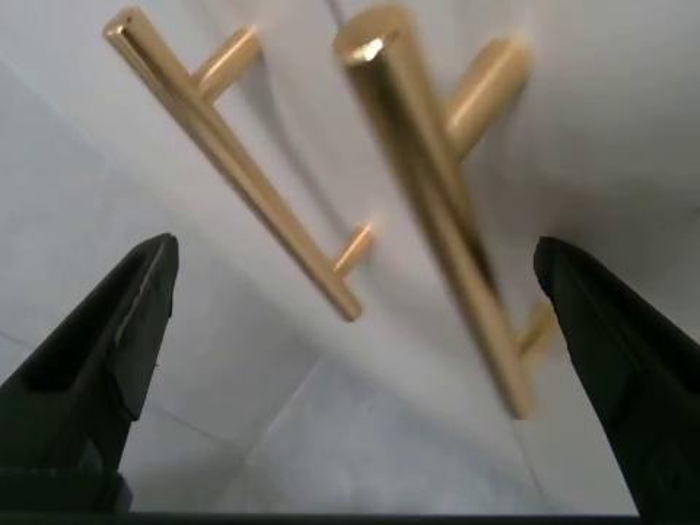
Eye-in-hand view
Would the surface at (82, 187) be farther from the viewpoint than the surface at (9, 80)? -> yep
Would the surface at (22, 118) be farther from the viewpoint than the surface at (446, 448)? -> nope
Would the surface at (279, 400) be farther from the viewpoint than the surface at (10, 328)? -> yep
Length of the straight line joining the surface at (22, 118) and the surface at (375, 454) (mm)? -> 656
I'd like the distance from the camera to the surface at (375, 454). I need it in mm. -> 761
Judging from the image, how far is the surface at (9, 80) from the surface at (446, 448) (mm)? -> 713
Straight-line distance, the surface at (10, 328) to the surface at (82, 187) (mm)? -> 181
